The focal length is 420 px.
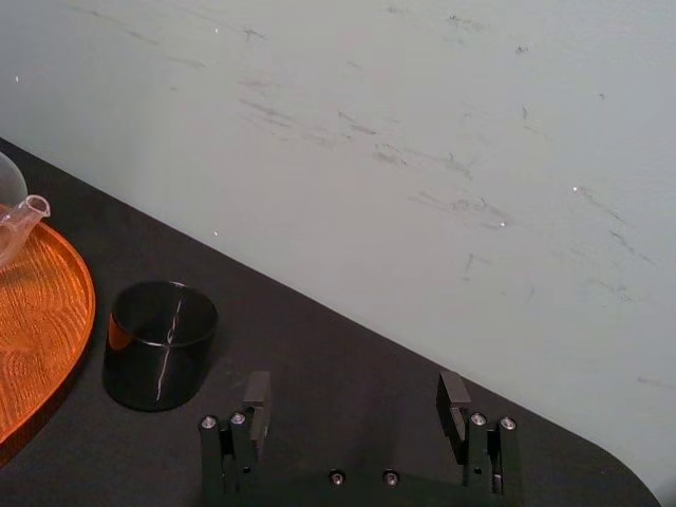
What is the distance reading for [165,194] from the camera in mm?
471

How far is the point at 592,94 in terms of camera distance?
31.4 cm

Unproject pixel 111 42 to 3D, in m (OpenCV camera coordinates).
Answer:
(-0.239, -0.227, 0.431)

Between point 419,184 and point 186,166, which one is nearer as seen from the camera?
point 419,184

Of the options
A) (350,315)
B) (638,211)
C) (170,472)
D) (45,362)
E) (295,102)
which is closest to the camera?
(170,472)

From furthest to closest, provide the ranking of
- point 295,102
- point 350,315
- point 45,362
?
point 350,315 > point 295,102 > point 45,362

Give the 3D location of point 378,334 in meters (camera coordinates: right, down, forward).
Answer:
(0.040, 0.077, 0.433)

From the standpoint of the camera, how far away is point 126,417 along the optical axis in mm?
257

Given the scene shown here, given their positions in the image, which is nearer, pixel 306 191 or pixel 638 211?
pixel 638 211

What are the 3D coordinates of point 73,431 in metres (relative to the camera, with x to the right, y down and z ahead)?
(-0.155, 0.099, 0.239)

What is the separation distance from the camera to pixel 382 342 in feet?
1.386

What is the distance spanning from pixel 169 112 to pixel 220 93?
6.7cm

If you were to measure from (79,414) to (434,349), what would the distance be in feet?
1.026

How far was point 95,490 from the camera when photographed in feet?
0.710

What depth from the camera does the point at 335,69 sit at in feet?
1.204

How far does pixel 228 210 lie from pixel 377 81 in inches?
8.10

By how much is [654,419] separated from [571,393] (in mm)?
73

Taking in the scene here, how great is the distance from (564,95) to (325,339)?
28.7cm

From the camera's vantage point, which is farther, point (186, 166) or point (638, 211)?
point (186, 166)

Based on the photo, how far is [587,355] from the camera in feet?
1.260

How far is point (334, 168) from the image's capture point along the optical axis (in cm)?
39.8

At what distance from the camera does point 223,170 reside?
0.438 m

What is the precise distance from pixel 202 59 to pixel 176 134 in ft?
0.271
